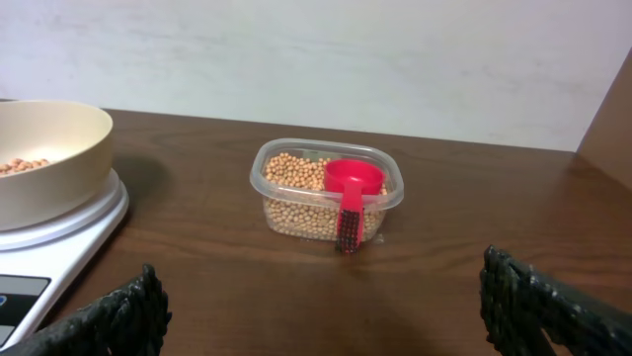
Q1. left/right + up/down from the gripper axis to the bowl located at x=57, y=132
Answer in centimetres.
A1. left: 28.8, down: 3.1

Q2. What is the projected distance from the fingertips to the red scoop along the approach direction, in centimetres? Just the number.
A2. 25.4

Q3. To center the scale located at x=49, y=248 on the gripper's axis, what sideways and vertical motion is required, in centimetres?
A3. left: 23.0, down: 10.1

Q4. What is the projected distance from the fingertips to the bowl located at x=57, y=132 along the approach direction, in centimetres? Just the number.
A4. 27.0

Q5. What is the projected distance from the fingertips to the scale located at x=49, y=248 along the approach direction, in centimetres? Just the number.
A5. 15.2

